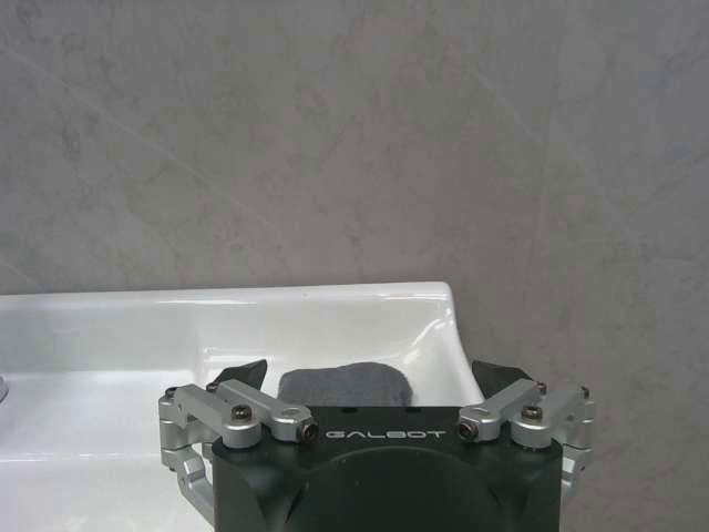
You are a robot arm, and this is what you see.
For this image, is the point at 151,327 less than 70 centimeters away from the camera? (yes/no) yes
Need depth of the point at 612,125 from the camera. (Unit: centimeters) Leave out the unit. 33.7
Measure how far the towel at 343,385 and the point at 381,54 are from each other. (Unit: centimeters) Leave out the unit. 23.9
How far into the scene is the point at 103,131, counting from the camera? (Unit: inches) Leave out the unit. 12.9
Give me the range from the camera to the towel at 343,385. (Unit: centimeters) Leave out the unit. 29.8
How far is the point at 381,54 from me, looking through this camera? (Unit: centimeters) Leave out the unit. 31.3
